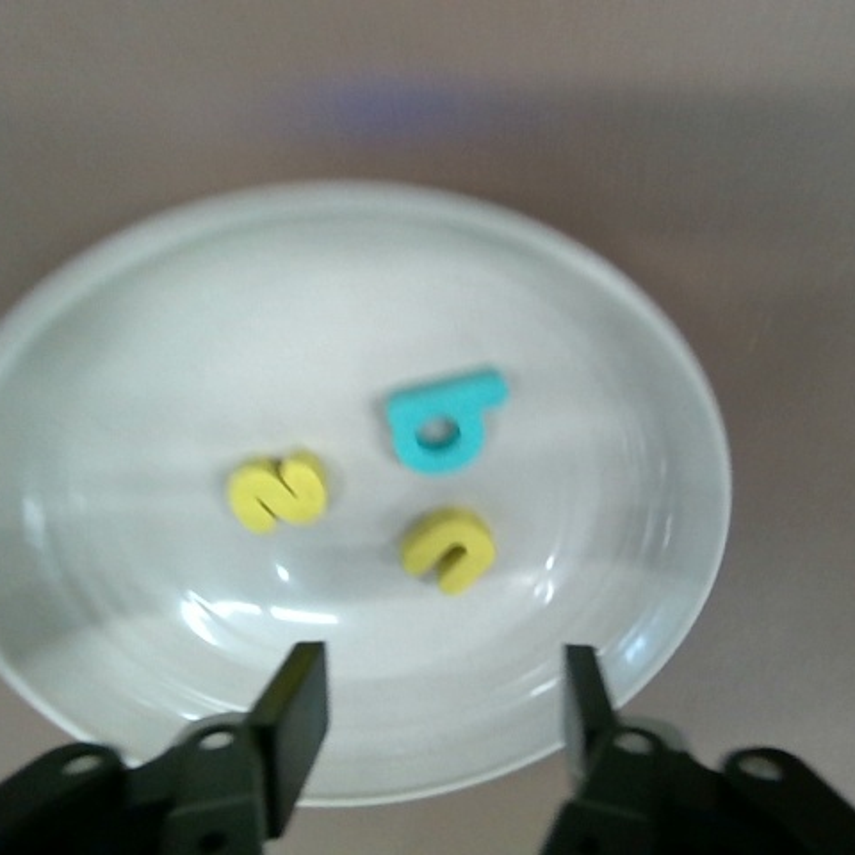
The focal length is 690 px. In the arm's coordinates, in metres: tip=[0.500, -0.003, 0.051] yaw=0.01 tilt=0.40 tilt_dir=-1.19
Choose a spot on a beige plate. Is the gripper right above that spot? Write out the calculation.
Beige plate: at (82, 357)
Spot straight below the gripper: (432, 563)
Gap right in the image ≈ -0.075 m
Gap up in the image ≈ 0.073 m
Image right, in the arm's axes = (cos(yaw), sin(yaw)) = (cos(0.01), sin(0.01)) = (1.000, 0.010)
Image up, in the arm's axes = (-sin(yaw), cos(yaw)) = (-0.010, 1.000)
Move = gap right × image right + gap up × image up = -0.075 × (1.000, 0.010) + 0.073 × (-0.010, 1.000) = (-0.076, 0.072) m
Target = tip + move = (0.500, -0.003) + (-0.076, 0.072) = (0.424, 0.069) m
Distance to move = √((-0.076)² + 0.072²) = 0.105 m
Lined up (within 0.02 m)? 0.105 ≥ 0.02, so no
